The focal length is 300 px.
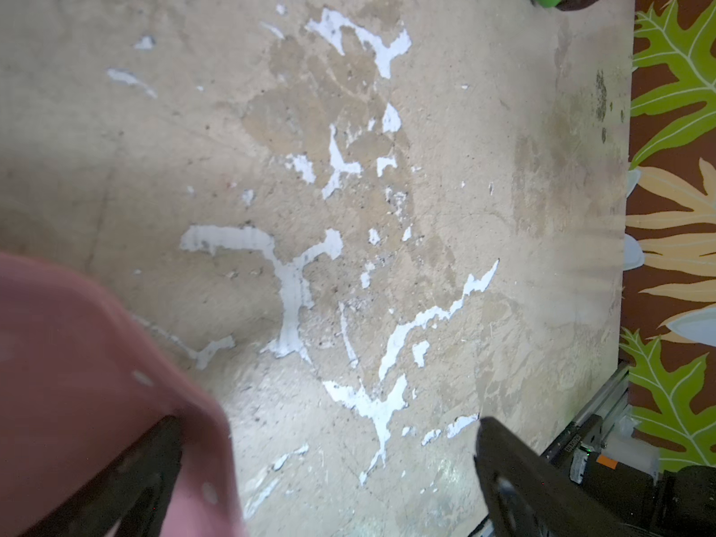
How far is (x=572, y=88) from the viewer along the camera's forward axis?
13.30 inches

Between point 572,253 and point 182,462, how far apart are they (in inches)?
16.23

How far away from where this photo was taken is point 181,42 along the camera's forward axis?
0.096 meters

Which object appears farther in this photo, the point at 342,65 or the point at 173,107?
the point at 342,65

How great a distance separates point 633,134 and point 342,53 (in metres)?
0.654

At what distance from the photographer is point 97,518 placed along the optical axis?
0.057m

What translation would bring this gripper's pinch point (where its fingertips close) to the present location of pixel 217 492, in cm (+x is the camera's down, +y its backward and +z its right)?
(2.0, 0.0, -3.7)

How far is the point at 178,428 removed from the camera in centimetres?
8.9

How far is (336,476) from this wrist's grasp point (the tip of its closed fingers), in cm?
7.6

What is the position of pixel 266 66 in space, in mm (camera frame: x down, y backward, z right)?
(-75, -116, -37)

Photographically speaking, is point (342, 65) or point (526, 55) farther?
point (526, 55)

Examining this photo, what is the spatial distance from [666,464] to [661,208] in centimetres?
40.3

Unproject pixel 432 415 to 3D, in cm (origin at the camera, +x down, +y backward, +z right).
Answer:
(9.0, -20.5, 4.7)

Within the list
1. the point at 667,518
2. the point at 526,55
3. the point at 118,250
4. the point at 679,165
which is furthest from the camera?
the point at 679,165

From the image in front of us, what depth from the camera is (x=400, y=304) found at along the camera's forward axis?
177 millimetres

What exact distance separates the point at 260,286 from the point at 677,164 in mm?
704

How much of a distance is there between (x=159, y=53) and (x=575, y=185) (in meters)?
0.406

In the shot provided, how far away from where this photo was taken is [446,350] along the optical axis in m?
0.211

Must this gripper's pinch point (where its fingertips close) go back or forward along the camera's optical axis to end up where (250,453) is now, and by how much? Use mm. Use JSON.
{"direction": "forward", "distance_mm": 26}

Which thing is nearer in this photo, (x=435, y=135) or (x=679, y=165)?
(x=435, y=135)

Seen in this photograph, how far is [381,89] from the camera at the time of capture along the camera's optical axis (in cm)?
15.8

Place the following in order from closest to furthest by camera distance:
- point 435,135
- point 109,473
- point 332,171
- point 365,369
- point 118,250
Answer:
point 109,473 < point 118,250 < point 332,171 < point 365,369 < point 435,135

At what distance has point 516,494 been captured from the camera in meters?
0.082

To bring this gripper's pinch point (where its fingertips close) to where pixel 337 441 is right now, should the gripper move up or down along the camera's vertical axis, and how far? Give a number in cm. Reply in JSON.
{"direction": "down", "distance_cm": 3.2}

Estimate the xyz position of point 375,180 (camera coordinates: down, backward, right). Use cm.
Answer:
(-4.3, -15.9, 0.8)

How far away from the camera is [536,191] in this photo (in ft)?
0.963

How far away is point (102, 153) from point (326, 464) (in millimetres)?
151
